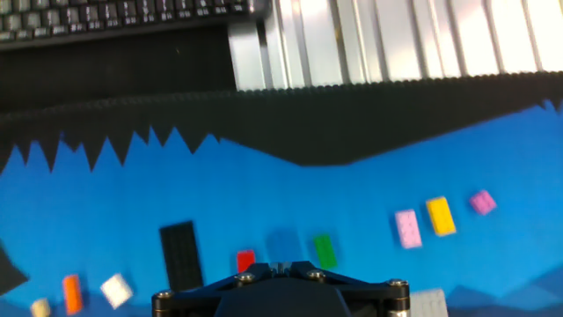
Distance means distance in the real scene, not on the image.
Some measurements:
A straight line from point 180,47 to point 1,224 would be 248 mm long.
Point 346,231 and point 408,189 sit about 75 mm from each other.
The distance between the lens and point 378,181 is 395 mm.
Judging by eye, point 60,254 is 385 mm from the camera.
Measured from the camera, point 346,231 is 389 mm away.
Point 180,47 has a depth from the camera of 411 mm.
In this image, the depth of point 1,224 is roughly 389 mm.
